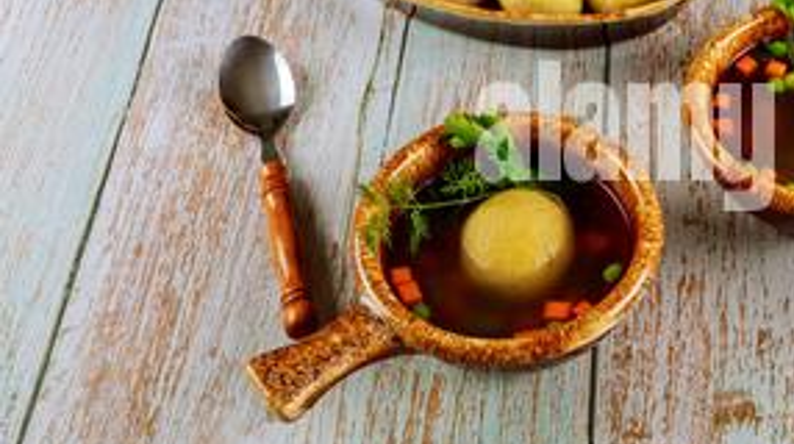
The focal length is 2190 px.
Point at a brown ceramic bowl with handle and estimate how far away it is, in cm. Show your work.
Location: (420, 337)
Edges: (259, 387), (648, 187)
Apparent size = sqrt((648 - 259)^2 + (387 - 187)^2) = 437 px
Physical size ≈ 20.5 cm
Depth = focal length * physical size / apparent size = 2190 * 20.5 / 437 = 102.7 cm
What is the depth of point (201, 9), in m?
1.28
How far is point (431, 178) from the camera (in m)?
1.09
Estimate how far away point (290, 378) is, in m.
1.02
